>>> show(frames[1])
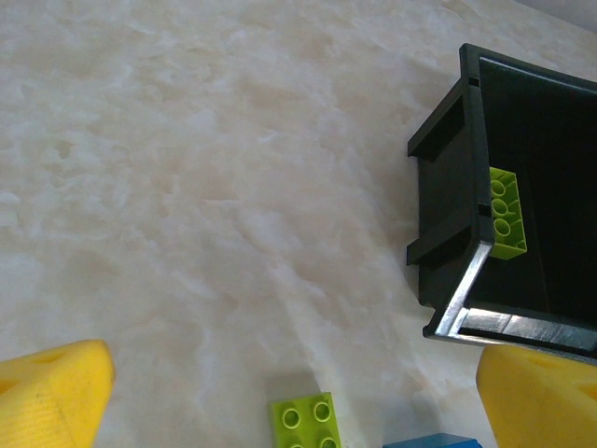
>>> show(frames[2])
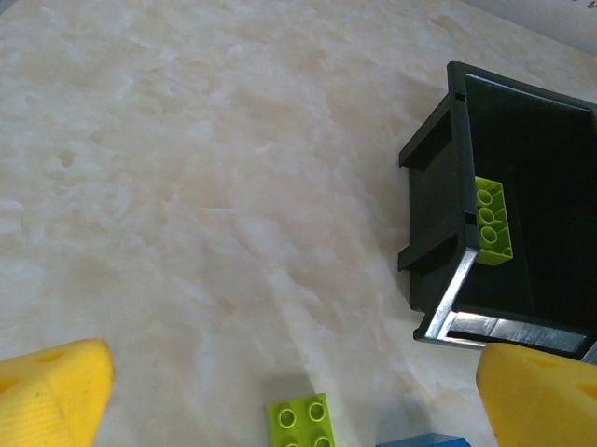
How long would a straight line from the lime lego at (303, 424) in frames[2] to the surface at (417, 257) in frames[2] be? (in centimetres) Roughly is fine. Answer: Roughly 12 centimeters.
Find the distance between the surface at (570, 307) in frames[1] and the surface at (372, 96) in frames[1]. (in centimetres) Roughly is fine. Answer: Just about 21 centimeters.
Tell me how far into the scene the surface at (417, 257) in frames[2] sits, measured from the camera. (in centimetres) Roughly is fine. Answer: Looks like 23 centimeters.
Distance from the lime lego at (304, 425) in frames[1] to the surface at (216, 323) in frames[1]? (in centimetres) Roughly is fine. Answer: About 7 centimeters apart.
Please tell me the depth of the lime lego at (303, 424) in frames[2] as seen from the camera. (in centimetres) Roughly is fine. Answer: Looks like 19 centimeters.
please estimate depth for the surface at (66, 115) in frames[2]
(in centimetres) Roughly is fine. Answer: 26 centimeters, roughly.
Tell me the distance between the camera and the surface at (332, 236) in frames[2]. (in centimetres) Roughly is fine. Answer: 26 centimeters or so.
